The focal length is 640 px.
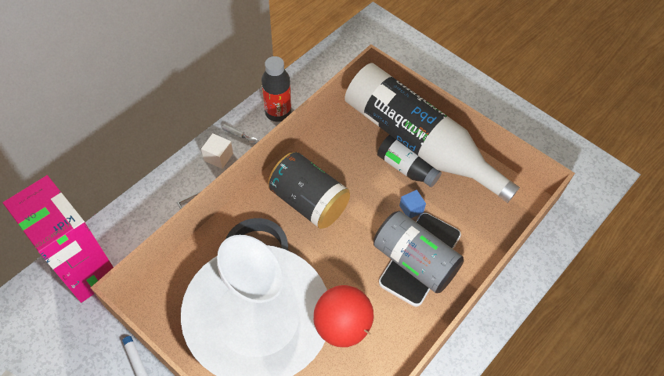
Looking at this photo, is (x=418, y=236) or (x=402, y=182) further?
(x=402, y=182)

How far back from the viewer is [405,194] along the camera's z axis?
1.032 metres

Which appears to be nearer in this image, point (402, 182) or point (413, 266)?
point (413, 266)

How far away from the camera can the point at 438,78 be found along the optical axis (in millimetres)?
1167

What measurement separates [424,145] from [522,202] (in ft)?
0.647

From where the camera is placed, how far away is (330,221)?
38.66 inches

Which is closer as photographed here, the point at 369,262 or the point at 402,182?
the point at 369,262

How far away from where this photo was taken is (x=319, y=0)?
2404mm

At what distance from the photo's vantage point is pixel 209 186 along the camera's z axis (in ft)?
3.107

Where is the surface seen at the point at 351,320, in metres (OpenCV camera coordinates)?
(0.025, 0.166, 0.803)

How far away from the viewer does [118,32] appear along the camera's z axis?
125.6 centimetres

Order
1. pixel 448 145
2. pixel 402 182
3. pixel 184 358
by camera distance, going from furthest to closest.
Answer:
pixel 402 182, pixel 448 145, pixel 184 358

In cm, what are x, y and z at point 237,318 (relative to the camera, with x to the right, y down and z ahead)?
(-13.0, 18.0, 88.5)

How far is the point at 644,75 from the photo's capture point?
2.244 m

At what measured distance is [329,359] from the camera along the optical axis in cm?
88.9

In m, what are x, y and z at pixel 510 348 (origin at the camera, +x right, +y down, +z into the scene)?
(0.480, 0.432, 1.718)

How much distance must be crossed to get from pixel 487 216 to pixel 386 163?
18.5 centimetres

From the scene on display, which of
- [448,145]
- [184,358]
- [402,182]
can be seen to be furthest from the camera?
[402,182]

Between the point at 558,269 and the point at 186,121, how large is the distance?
995 mm

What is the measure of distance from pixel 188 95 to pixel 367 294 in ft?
2.690

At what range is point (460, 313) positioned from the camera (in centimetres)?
85.3

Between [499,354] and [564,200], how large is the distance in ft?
2.619

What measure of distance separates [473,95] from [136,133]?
78.5 centimetres
